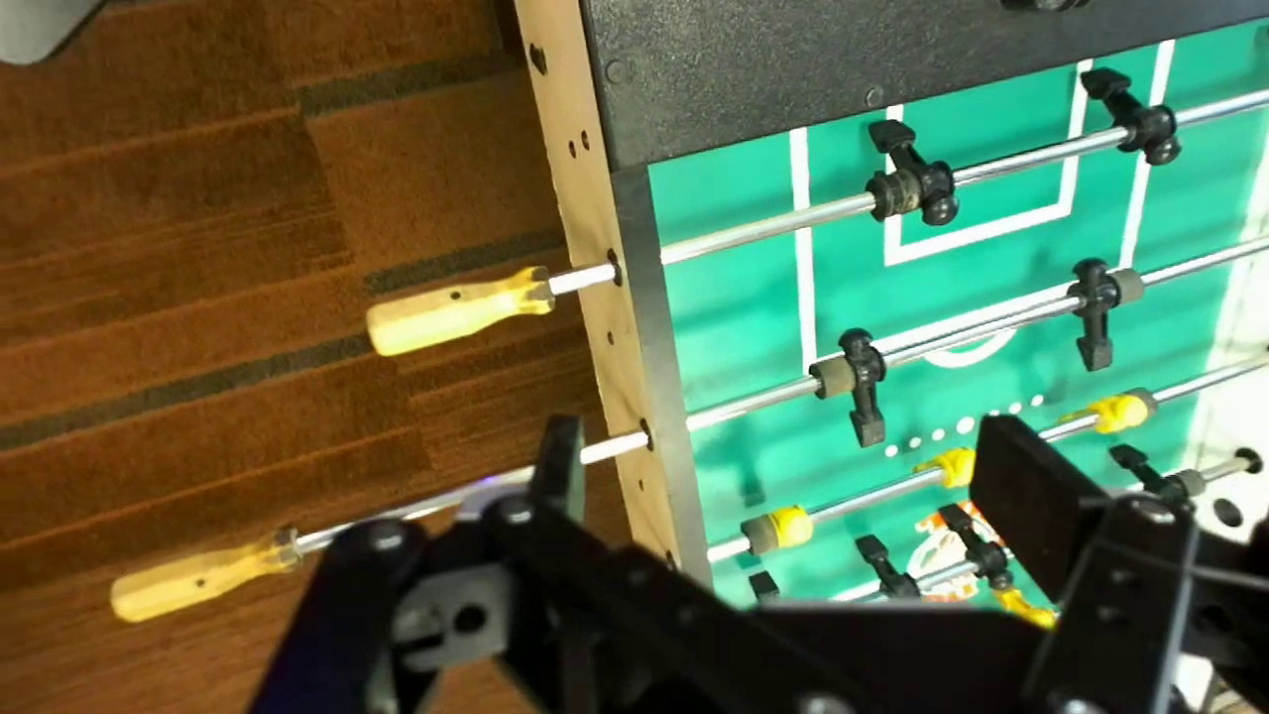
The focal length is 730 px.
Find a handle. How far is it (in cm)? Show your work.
Pixel: (411, 323)
Edge pixels: (370, 334), (549, 289)
Size in pixels = sqrt((549 - 370)^2 + (334 - 289)^2) = 185 px
True size ≈ 13.2 cm
Distance from the camera = focal length * true size / size in pixels = 730 * 13.2 / 185 = 52.1 cm
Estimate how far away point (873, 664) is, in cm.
8.6
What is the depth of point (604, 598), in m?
0.09
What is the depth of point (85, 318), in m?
1.49
